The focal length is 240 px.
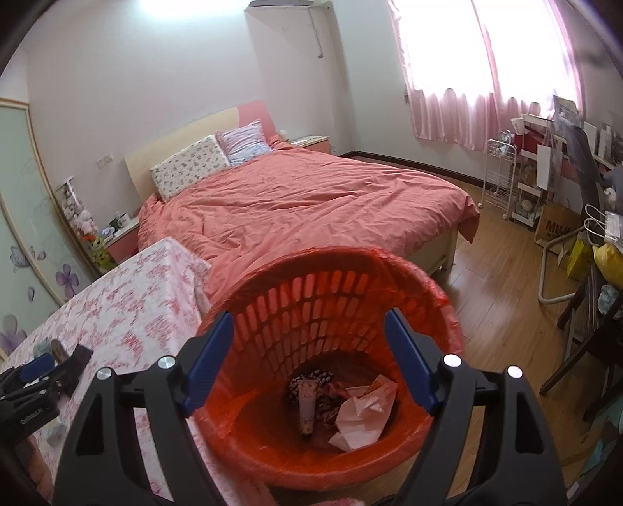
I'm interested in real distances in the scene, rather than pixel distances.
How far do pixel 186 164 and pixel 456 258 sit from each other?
216.6 centimetres

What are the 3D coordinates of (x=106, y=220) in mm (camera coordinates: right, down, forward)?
(-1995, -333, 1694)

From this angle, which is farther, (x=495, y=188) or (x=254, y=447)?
(x=495, y=188)

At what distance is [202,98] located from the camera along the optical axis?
5.842 feet

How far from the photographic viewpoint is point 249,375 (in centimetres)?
29.2

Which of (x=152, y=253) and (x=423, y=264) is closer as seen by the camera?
(x=152, y=253)

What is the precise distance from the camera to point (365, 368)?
397 millimetres

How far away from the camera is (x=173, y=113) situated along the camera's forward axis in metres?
1.699

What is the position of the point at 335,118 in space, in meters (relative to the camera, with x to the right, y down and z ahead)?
(0.321, -1.724, 2.689)

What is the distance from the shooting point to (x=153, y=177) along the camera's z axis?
5.476 feet

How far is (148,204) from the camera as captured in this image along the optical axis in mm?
1601

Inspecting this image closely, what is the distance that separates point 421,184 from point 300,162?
92.5 centimetres

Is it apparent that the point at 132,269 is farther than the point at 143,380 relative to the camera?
Yes

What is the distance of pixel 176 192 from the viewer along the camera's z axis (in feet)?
5.705

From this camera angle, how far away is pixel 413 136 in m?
2.180

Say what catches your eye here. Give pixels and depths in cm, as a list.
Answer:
- tube (307, 407): 35.9 cm

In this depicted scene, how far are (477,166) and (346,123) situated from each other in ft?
5.799

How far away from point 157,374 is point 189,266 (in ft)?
1.635
